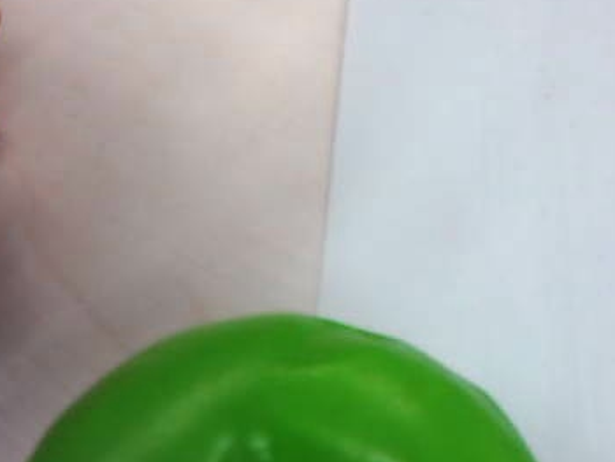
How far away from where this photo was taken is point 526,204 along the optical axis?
0.189 metres

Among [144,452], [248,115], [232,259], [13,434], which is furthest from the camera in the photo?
[248,115]

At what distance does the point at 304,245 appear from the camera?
0.599ft

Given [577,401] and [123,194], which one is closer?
[577,401]

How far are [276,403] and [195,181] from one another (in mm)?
105

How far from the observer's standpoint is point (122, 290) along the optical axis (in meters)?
0.177

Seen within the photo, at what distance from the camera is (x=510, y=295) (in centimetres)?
17.6

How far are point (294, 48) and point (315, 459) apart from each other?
0.143m

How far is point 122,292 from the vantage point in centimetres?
17.6

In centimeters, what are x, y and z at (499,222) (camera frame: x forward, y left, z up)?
(18.6, -4.5, 0.2)

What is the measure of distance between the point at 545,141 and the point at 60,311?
0.398ft

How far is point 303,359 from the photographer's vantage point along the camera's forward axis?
9.9cm

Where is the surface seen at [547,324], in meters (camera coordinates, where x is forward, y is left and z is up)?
(0.173, -0.053, -0.021)

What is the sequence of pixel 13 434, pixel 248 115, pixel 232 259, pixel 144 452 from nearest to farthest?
pixel 144 452 → pixel 13 434 → pixel 232 259 → pixel 248 115

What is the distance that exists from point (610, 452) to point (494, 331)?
0.034 meters

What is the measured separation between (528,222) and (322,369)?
0.341ft

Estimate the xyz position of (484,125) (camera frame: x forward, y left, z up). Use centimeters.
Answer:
(20.0, -4.4, 2.7)

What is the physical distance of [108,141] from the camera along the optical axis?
0.643 feet

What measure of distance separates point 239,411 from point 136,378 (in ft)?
0.048

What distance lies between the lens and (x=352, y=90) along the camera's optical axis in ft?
0.672

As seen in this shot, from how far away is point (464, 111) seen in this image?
202mm

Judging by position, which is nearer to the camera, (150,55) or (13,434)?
(13,434)

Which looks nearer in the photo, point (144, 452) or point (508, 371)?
point (144, 452)
